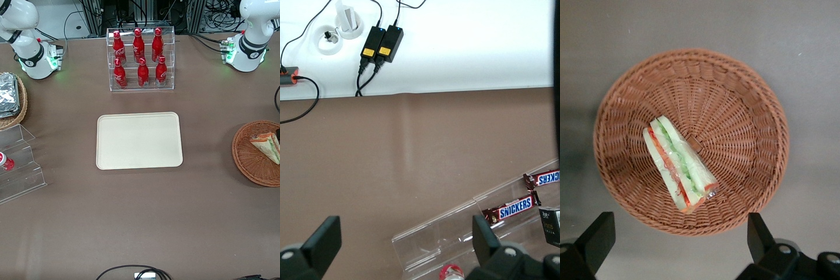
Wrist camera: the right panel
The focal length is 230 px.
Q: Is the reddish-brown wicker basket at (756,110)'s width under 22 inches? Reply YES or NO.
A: YES.
